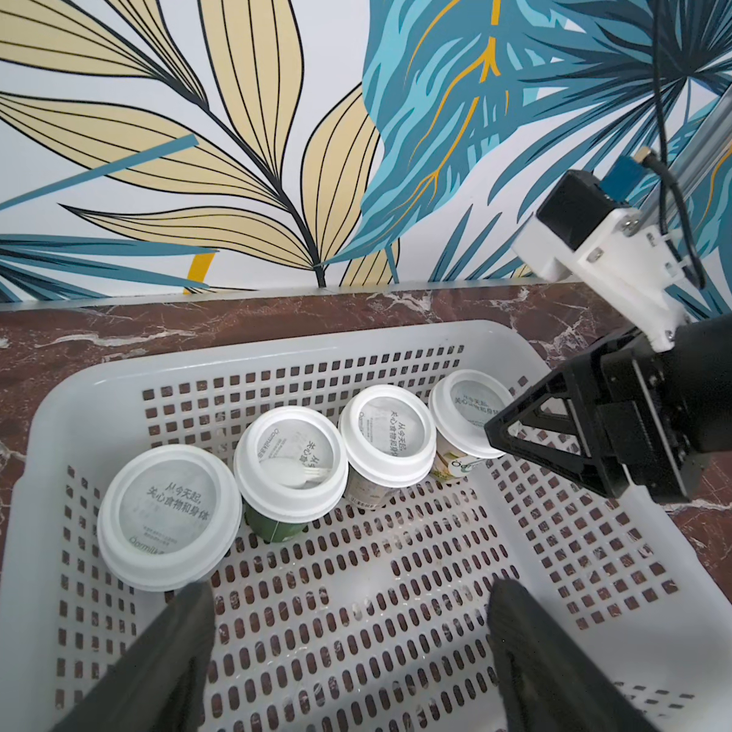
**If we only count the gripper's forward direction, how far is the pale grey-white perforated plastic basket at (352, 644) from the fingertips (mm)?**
100 mm

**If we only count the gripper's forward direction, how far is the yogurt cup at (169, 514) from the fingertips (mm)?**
102 mm

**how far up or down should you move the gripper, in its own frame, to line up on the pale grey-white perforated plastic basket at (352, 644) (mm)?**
188 mm down

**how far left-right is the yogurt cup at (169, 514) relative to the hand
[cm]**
9.8 cm to the left

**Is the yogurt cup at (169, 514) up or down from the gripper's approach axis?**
down

